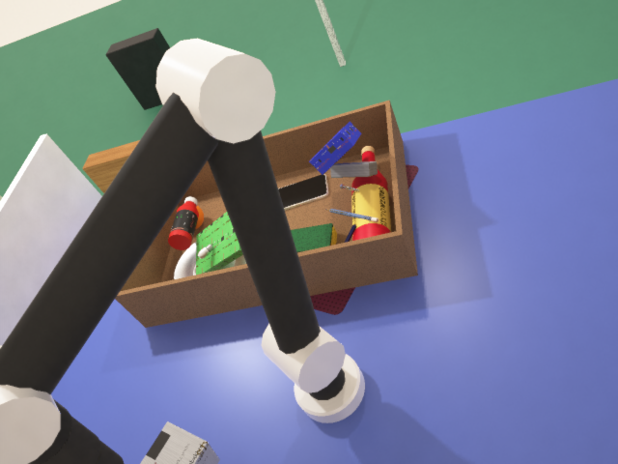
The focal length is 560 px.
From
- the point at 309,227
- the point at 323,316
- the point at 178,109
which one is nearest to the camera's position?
the point at 178,109

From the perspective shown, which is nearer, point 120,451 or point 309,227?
point 120,451

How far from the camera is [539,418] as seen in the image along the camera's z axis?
31.60 inches

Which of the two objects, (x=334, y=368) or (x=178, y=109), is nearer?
(x=178, y=109)

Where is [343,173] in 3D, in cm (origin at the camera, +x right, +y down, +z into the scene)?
(7.0, -12.0, 114.7)

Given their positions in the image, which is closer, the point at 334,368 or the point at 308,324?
the point at 308,324

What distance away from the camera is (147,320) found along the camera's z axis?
119.7 centimetres

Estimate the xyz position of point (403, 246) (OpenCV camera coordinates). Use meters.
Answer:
(0.166, 0.025, 0.985)

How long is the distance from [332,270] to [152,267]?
46.3 cm

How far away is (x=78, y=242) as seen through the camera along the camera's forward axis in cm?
56.2

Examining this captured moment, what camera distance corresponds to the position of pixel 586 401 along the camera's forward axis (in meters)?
0.794

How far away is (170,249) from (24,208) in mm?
347

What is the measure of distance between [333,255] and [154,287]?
0.369m

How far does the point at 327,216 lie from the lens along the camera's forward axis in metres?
1.235

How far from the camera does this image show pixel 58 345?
56.1cm

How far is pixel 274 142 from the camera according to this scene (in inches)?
52.01

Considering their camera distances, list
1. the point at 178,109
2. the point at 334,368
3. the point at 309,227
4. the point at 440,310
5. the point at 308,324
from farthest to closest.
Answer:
the point at 309,227 > the point at 440,310 > the point at 334,368 > the point at 308,324 > the point at 178,109

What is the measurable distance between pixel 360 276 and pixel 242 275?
0.224 m

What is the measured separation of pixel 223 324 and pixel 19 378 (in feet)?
1.968

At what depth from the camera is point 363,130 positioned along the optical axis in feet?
4.217

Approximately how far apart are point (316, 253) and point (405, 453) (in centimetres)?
36.4

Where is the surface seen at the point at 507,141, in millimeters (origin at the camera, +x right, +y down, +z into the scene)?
(421, -192, 1188)

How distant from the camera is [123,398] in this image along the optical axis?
1110 millimetres
